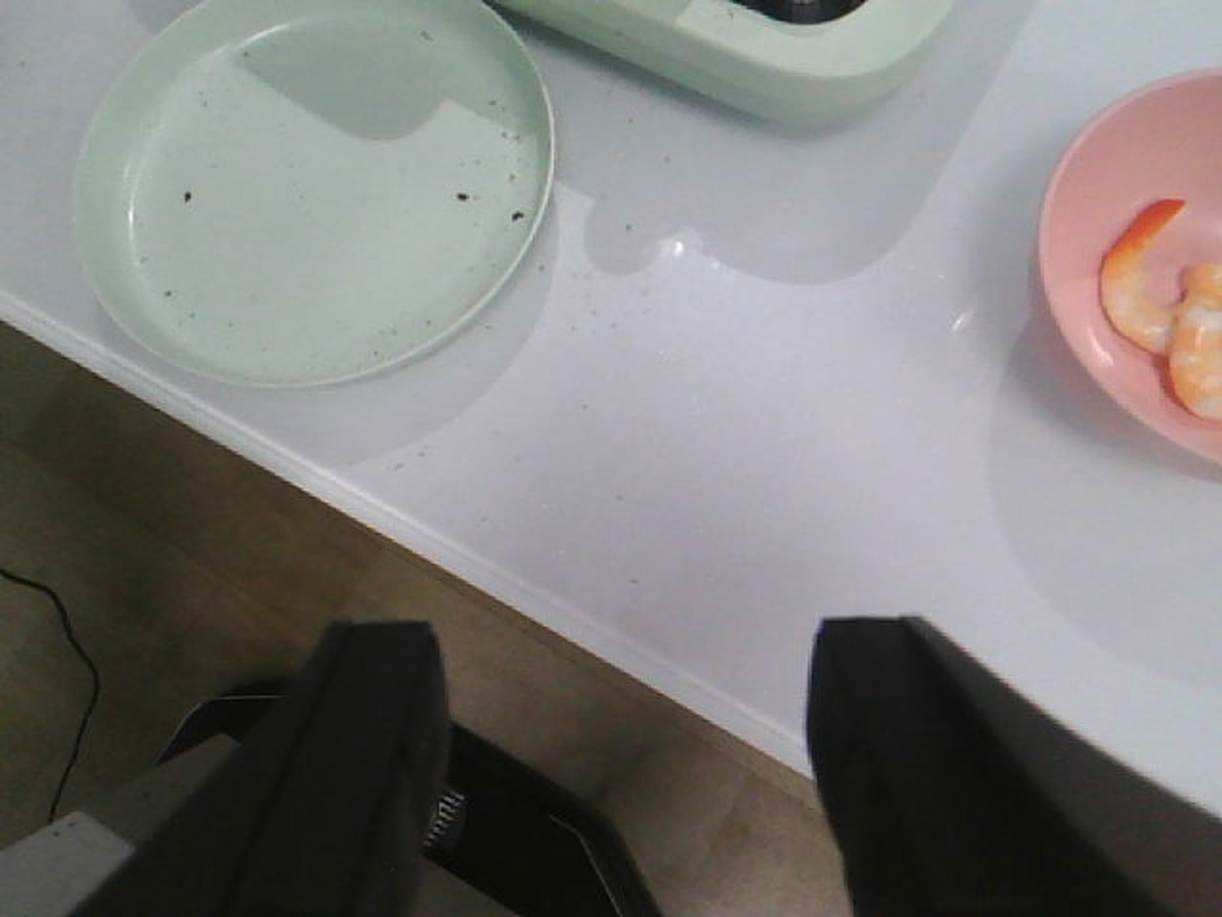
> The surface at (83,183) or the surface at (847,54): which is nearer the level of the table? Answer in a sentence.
Of the surface at (83,183) and the surface at (847,54), the surface at (83,183) is lower.
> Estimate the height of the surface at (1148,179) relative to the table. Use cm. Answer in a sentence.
Relative to the table, the height of the surface at (1148,179) is 2.6 cm.
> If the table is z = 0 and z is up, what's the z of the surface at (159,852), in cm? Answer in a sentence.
Measured up from the table, the surface at (159,852) is at 23.7 cm.
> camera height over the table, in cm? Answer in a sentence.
The lens's height over the table is 32.3 cm.
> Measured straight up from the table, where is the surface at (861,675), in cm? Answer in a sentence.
Measured up from the table, the surface at (861,675) is at 21.9 cm.
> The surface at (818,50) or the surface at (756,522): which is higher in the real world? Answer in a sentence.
The one that's higher is the surface at (818,50).
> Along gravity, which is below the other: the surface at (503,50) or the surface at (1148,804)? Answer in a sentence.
The one that's lower is the surface at (503,50).
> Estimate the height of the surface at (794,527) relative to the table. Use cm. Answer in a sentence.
Measured up from the table, the surface at (794,527) is at 0.0 cm.
